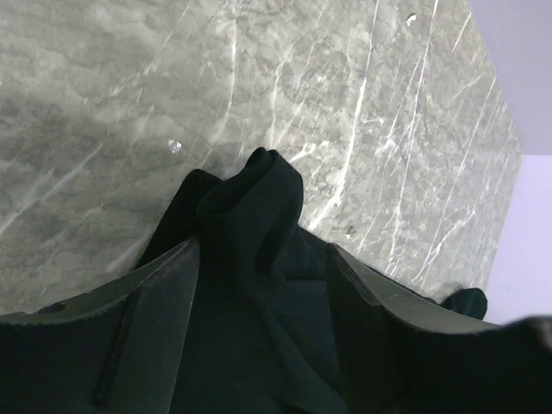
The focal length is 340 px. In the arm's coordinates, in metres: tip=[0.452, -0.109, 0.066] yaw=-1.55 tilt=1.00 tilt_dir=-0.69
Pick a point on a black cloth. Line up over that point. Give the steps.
Black cloth: at (260, 353)
Where the gripper would land: (215, 234)
Gap right in the image ≈ 0.039 m
Gap up in the image ≈ -0.090 m
Image right, in the arm's axes = (cos(yaw), sin(yaw)) = (cos(-1.55), sin(-1.55)) = (0.021, -1.000)
Image up, in the arm's axes = (-sin(yaw), cos(yaw)) = (1.000, 0.021)
Move = gap right × image right + gap up × image up = 0.039 × (0.021, -1.000) + (-0.090) × (1.000, 0.021) = (-0.089, -0.041) m
Goal = tip + move = (0.452, -0.109) + (-0.089, -0.041) = (0.363, -0.150) m
Distance to move = √((-0.089)² + (-0.041)²) = 0.098 m
Lined up before the move (within 0.02 m)? 0.098 ≥ 0.02, so no
